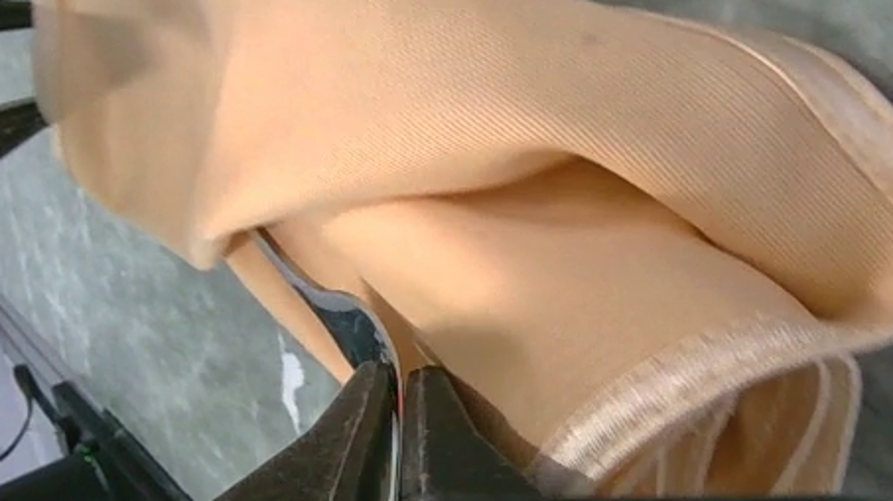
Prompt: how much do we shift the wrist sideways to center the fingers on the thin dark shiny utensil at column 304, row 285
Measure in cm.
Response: left by 2.4 cm

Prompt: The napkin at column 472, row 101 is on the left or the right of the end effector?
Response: right

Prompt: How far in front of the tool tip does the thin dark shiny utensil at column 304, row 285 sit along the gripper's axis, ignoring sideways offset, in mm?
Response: about 41 mm

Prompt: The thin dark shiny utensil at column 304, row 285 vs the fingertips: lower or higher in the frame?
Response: higher

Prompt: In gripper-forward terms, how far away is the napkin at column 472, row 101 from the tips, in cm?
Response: about 2.0 cm

